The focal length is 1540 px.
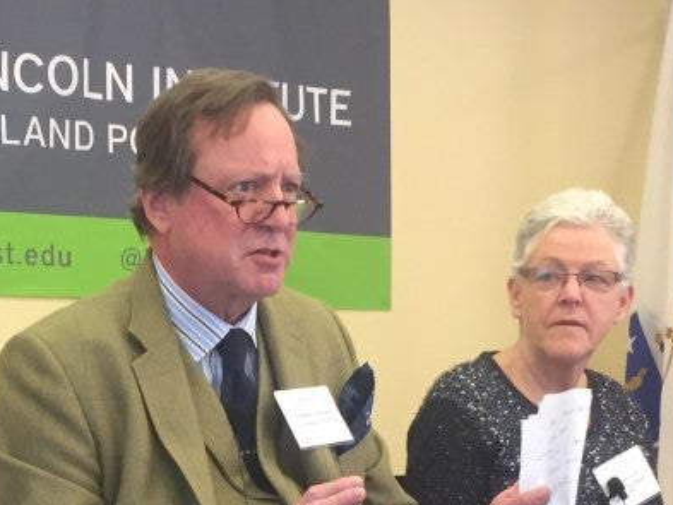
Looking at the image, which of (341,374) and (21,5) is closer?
(341,374)

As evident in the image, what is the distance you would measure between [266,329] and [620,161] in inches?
110

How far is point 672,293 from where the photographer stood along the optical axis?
462 centimetres

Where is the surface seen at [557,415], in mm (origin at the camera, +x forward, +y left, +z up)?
(2209, -310, -231)

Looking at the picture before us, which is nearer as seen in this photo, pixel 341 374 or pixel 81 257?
pixel 341 374

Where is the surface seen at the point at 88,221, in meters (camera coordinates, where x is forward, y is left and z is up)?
(3.80, 0.62, 0.08)

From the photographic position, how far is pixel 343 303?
4.26m

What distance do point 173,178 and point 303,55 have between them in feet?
6.49

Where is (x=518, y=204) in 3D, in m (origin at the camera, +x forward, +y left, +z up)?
(4.76, -0.55, 0.14)

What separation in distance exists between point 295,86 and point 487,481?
1715 mm

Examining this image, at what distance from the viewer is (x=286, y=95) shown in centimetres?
417

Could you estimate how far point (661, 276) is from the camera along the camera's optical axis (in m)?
4.69

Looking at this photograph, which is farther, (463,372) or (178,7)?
(178,7)

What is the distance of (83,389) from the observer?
216 cm

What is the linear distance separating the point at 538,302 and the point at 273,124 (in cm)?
82

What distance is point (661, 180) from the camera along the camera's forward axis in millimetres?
4773

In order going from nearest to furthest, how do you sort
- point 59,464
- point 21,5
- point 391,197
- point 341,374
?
point 59,464
point 341,374
point 21,5
point 391,197

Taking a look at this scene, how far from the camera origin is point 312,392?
7.67 feet

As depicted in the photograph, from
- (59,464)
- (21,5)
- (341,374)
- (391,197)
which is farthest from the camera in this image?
(391,197)

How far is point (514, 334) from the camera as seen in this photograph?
15.4ft

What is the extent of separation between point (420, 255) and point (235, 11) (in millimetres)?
922

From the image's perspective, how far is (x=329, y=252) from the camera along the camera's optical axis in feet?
13.9

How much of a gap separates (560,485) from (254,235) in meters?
0.57
